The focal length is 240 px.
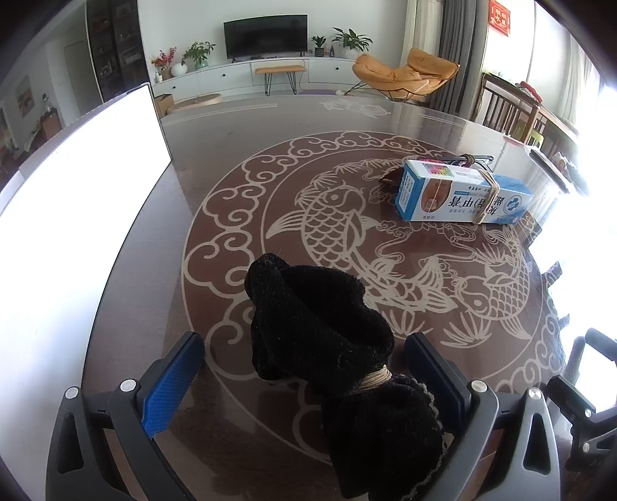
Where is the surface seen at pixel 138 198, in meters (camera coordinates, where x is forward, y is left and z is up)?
(0.171, 0.147, 0.062)

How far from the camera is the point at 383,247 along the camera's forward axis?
0.148 meters

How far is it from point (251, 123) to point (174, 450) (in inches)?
13.46

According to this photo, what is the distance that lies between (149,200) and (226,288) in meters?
0.134

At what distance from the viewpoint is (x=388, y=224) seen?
0.160m

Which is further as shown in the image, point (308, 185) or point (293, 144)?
point (293, 144)

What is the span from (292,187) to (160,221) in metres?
0.112

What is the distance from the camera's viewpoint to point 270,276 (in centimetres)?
8.5

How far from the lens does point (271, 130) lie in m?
0.254

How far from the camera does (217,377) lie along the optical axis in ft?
0.336

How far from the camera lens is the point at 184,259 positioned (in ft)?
0.470

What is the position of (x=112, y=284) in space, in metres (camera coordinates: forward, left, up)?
(0.131, 0.137, -0.012)

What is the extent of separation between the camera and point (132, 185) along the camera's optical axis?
15.8cm

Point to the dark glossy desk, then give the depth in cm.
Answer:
(216, 154), 22.2 cm

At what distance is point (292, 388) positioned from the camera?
0.331 ft

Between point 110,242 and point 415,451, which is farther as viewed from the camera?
point 110,242

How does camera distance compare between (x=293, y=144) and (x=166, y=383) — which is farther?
(x=293, y=144)

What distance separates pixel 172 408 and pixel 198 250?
0.102m
